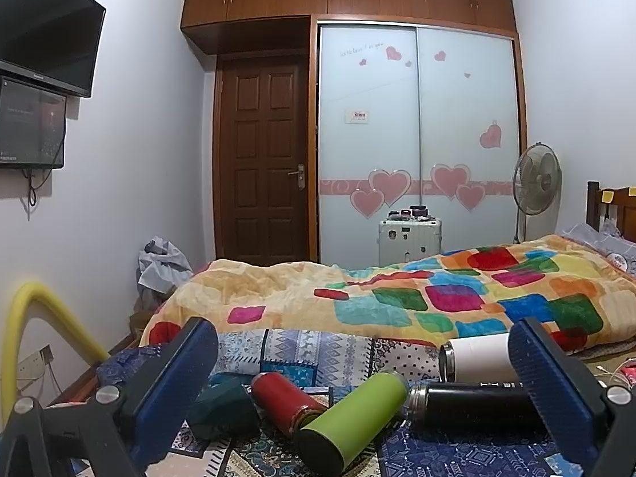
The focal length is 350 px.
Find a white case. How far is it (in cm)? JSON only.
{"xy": [410, 240], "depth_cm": 201.9}
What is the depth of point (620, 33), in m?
1.22
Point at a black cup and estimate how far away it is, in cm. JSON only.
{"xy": [471, 404], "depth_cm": 36.6}
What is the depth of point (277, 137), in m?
2.86
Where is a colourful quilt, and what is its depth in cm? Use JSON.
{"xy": [420, 297], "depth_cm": 96.7}
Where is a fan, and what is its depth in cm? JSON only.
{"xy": [536, 177], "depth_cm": 188.0}
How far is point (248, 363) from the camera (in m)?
0.65
